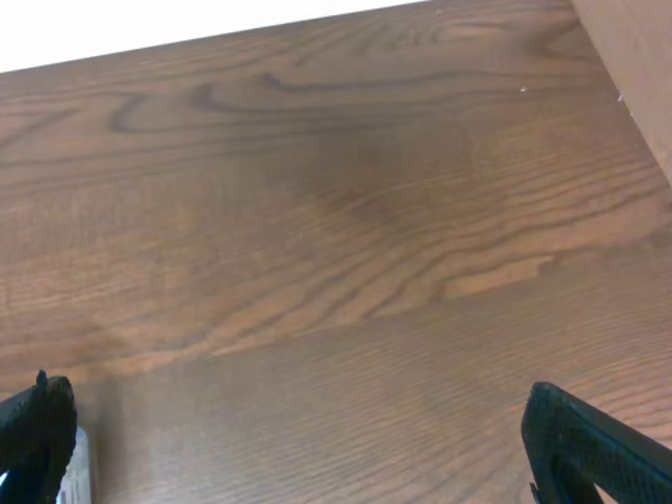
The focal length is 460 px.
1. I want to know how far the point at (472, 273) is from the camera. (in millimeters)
Its depth is about 449 millimeters.
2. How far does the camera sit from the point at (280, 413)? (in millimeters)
The point at (280, 413) sits about 389 millimeters away.
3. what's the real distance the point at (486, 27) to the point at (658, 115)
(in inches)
8.2 inches or so.
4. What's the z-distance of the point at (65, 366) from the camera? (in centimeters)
Close to 37.9 centimeters.
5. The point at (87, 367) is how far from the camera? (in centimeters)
Estimated at 38.1 centimeters.
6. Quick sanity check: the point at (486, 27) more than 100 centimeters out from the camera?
No.
